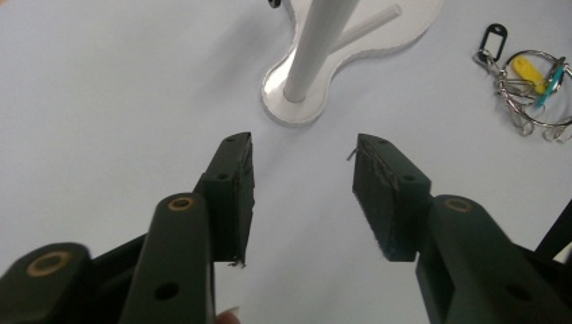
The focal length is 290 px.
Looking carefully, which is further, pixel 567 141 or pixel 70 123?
pixel 567 141

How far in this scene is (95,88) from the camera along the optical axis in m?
0.244

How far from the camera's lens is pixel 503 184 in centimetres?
28.9

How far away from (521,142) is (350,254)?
0.698 feet

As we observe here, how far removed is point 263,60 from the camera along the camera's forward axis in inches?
10.52

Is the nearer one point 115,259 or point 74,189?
point 115,259

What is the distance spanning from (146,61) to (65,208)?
0.137m

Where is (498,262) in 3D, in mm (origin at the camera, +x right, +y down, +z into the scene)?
(41, 19, 56)

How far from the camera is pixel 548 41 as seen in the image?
1.025 feet

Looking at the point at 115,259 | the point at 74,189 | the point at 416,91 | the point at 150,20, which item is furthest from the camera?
the point at 416,91

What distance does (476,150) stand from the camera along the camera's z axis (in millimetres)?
288

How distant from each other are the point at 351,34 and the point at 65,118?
0.233 meters

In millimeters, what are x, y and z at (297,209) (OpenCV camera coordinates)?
(10, 42, 258)

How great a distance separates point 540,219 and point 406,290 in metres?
0.159

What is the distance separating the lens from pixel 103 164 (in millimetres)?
239

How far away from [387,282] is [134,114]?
0.874ft

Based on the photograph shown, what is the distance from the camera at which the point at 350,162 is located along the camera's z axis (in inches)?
10.58

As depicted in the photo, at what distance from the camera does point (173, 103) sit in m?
0.252

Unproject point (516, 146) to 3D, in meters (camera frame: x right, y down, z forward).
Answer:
(0.233, -0.016, 0.295)

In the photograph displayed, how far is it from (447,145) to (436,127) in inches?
0.79

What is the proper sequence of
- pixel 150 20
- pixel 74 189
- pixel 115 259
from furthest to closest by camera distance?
pixel 150 20 > pixel 74 189 > pixel 115 259

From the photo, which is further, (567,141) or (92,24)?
(567,141)

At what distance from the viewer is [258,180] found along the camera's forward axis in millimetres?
256
